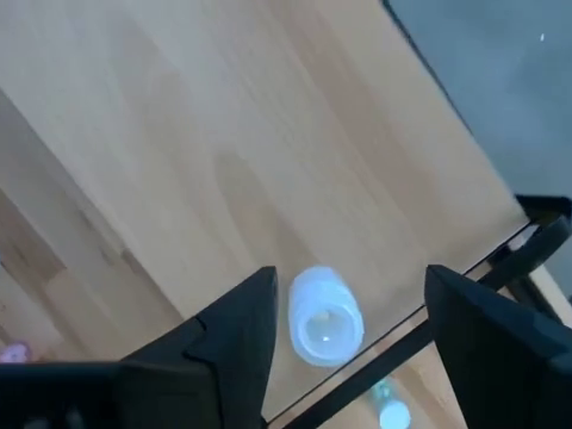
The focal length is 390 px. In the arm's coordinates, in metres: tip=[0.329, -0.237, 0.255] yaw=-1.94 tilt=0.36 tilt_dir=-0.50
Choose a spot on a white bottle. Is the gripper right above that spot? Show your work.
White bottle: at (325, 349)
Going straight down, the gripper lands at: (329, 247)
Error right in the picture ≈ -0.005 m
Error up in the picture ≈ -0.039 m
Picture right, in the arm's axes = (cos(yaw), sin(yaw)) = (cos(-1.94), sin(-1.94)) = (-0.361, -0.933)
Picture up, in the arm's axes = (-sin(yaw), cos(yaw)) = (0.933, -0.361)
Move = error right × picture right + error up × picture up = -0.005 × (-0.361, -0.933) + (-0.039) × (0.933, -0.361) = (-0.035, 0.019) m
Target = tip + move = (0.329, -0.237) + (-0.035, 0.019) = (0.294, -0.218) m
Length of the move = √((-0.035)² + 0.019²) = 0.040 m
Lined up (within 0.02 m)? 0.040 ≥ 0.02, so no
